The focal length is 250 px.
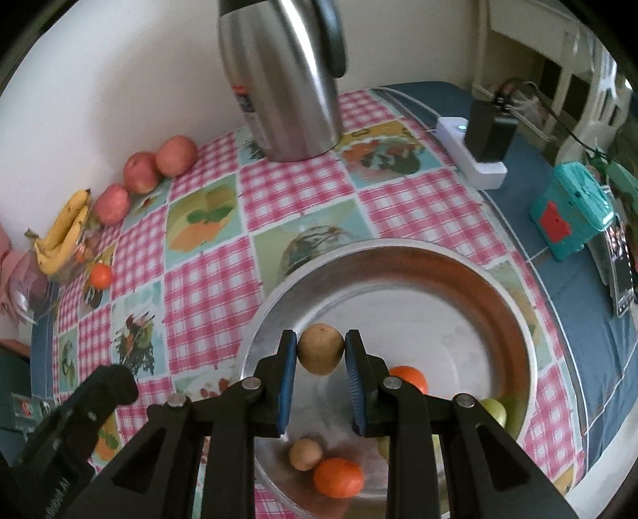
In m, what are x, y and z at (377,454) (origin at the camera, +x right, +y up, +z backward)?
(0.047, -0.141, -0.151)

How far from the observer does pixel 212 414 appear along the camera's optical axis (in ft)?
0.220

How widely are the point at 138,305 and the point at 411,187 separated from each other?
359 mm

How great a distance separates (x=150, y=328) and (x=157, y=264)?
8.5 centimetres

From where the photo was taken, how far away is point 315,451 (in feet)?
0.480

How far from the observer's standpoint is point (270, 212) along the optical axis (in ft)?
0.854

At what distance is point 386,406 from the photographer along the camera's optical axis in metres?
0.072

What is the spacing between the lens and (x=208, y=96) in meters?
0.295

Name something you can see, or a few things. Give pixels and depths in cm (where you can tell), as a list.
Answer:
- teal box (568, 212)
- white power strip (468, 158): 21.7 cm
- tan round fruit (321, 354): 11.3 cm

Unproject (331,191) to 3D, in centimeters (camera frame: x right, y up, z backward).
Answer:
(1.5, 9.2, -25.7)

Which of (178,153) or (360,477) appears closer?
(360,477)

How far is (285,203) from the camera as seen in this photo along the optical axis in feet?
0.858

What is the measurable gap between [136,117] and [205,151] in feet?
0.508

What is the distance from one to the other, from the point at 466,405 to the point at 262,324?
14.9 cm

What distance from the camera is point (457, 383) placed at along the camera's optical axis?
16.1cm

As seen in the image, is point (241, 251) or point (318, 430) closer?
point (318, 430)

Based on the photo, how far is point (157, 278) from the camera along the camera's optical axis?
261mm

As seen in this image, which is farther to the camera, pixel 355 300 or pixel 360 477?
pixel 355 300
